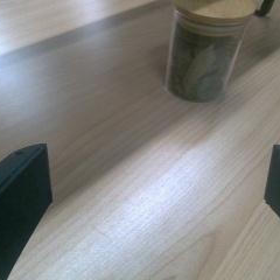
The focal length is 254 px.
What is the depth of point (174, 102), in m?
0.253
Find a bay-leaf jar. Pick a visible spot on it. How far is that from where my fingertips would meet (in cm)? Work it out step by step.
Where the fingertips would meet: at (157, 156), depth ≈ 11.4 cm
Bay-leaf jar: at (204, 55), depth ≈ 21.7 cm
Ahead = object depth - fingertip depth = 21.7 - 11.4 = 10.3 cm
Right of the fingertips ≈ 4.9 cm
Down from the fingertips ≈ -8.0 cm
Total distance = sqrt(ahead^2 + right^2 + down^2) = sqrt(10.3^2 + 4.9^2 + (-8.0)^2) = 13.9 cm
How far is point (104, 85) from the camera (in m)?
0.269
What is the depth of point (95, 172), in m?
0.196
